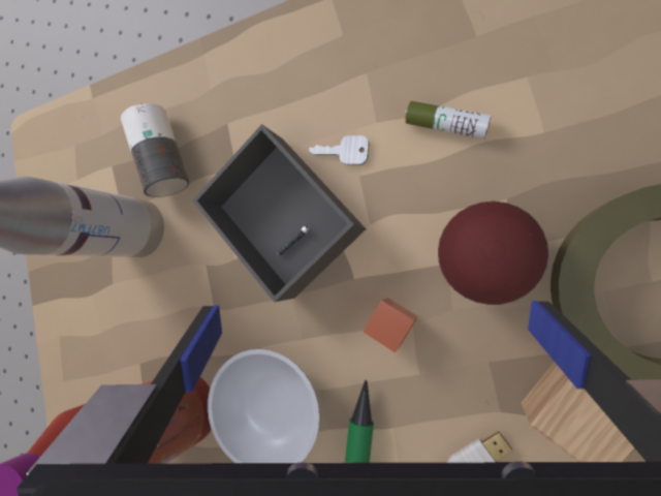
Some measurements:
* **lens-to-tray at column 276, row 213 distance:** 304 millimetres
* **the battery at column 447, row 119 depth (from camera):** 260 millimetres
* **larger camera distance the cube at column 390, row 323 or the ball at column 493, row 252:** The cube
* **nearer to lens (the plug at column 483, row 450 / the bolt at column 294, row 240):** The plug
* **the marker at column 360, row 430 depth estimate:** 266 millimetres
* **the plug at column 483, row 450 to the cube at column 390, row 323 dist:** 91 millimetres
